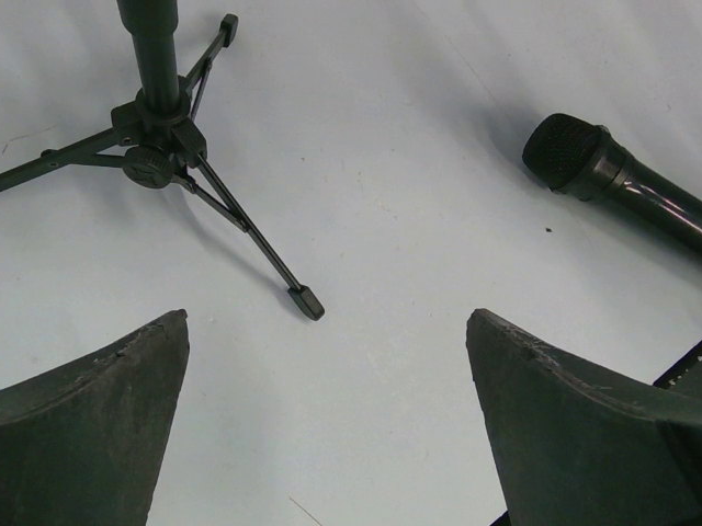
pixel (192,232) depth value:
0.259 m
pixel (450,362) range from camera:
0.280 m
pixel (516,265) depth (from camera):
0.312 m
